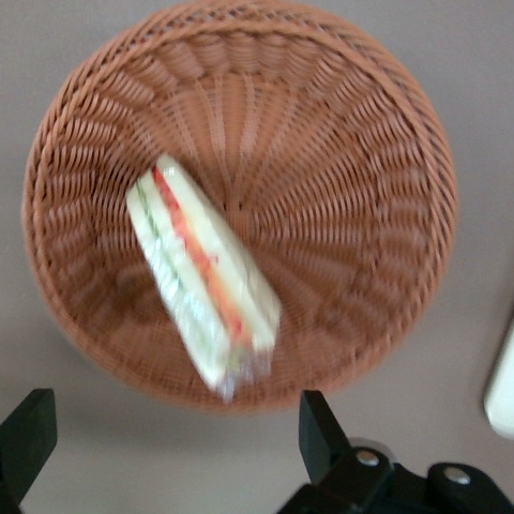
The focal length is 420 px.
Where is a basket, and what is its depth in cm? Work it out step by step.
Pixel: (348, 129)
Edges: (24, 206), (456, 206)
Apparent size = 456 − 24 = 432 px
Physical size ≈ 28.4 cm
Depth = focal length × physical size ÷ apparent size = 420 × 28.4 ÷ 432 = 27.6 cm
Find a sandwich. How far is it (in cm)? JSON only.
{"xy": [202, 278], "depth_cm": 25.1}
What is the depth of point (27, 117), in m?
0.307
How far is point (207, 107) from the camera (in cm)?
29.0
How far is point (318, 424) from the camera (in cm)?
12.1
